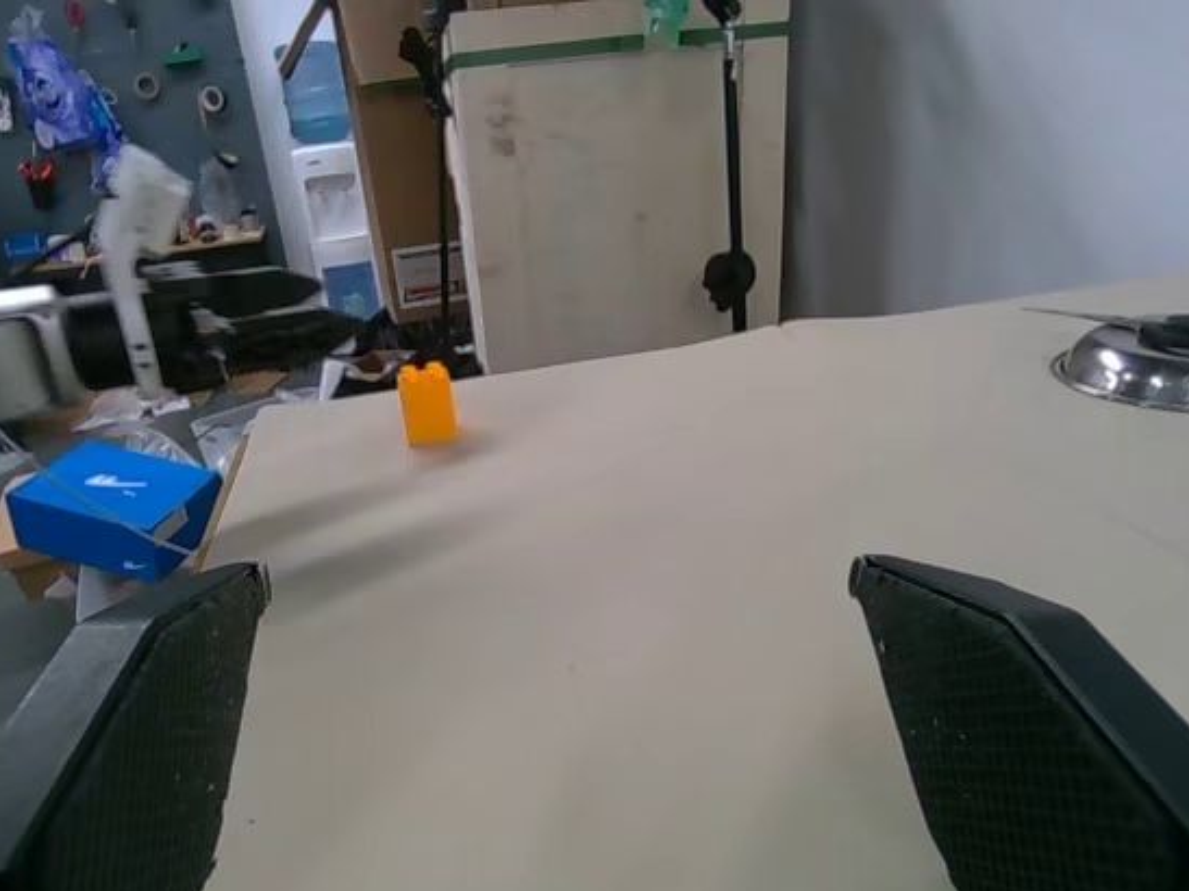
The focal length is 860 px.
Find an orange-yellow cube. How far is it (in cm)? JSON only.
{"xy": [429, 396], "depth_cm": 51.3}
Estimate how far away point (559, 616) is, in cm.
34.6
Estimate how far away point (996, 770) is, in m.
0.07
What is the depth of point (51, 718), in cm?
6.5
